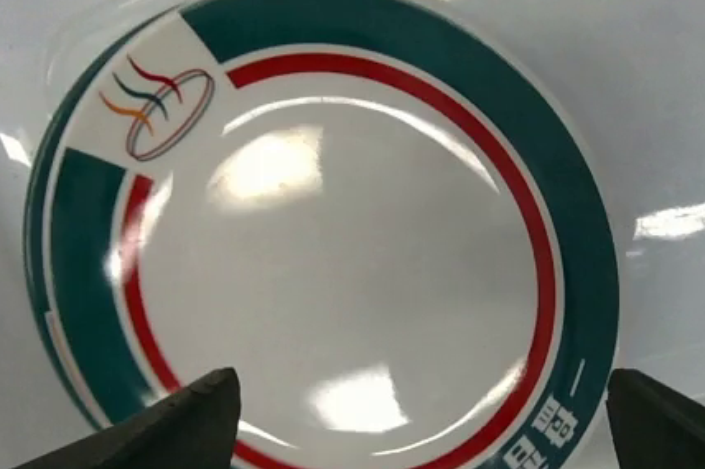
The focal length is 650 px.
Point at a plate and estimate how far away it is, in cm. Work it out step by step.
Pixel: (302, 186)
Edges: (76, 82), (581, 441)
Size in pixels = sqrt((581 - 76)**2 + (441 - 82)**2) = 620 px
Actual size ~ 20.1 cm
Distance from the camera = focal length * actual size / size in pixels = 650 * 20.1 / 620 = 21.1 cm
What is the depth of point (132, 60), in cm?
19.8
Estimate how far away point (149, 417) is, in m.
0.113
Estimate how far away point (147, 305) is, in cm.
24.4
